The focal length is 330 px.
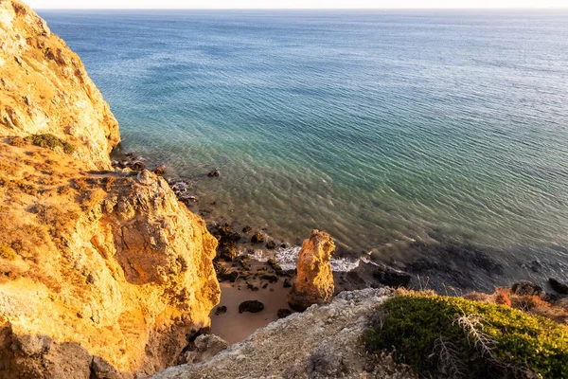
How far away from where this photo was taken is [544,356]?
10.5 m

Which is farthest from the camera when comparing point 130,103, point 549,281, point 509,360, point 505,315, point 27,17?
point 130,103

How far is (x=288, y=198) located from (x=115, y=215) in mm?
25483

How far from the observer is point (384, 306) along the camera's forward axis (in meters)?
14.7

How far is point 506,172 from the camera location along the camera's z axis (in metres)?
45.1

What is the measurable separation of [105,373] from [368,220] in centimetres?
2926

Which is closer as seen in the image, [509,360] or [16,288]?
[509,360]

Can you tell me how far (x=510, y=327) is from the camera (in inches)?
465

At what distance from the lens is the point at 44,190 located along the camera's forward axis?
16.9 meters

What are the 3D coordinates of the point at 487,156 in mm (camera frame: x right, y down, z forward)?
(30329, -4878, 49125)

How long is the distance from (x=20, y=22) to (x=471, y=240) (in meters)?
54.1

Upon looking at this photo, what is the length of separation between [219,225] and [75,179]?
19.1 metres

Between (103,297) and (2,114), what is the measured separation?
17.4 m

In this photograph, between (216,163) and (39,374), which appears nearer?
(39,374)

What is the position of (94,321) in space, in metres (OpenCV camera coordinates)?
(-9.07, 6.31, 15.71)

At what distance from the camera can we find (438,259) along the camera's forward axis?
32812 mm

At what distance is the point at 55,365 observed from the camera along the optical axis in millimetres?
13516

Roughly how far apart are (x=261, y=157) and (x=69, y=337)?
38073mm

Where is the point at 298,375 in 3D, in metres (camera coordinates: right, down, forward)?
(0.58, 7.30, 12.91)

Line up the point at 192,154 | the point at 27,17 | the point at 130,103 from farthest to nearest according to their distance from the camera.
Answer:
the point at 130,103 → the point at 192,154 → the point at 27,17

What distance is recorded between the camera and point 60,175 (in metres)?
18.4

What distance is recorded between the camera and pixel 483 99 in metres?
71.1
